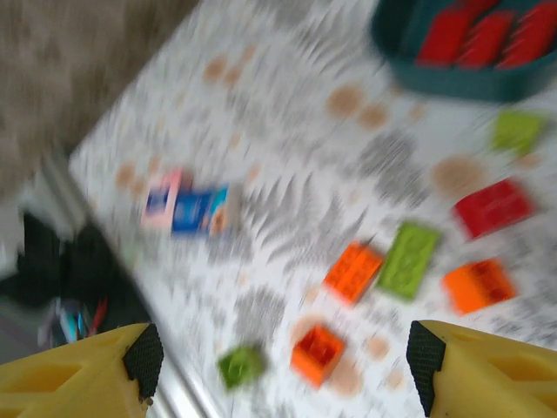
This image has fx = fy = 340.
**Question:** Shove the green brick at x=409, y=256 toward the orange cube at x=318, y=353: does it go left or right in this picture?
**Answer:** Left.

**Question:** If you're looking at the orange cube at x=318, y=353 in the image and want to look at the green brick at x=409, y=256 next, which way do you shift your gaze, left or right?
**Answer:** Right.

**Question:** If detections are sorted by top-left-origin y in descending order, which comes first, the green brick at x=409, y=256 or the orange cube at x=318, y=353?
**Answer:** The orange cube.

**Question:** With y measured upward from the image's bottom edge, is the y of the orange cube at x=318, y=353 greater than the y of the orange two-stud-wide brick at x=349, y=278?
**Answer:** No.

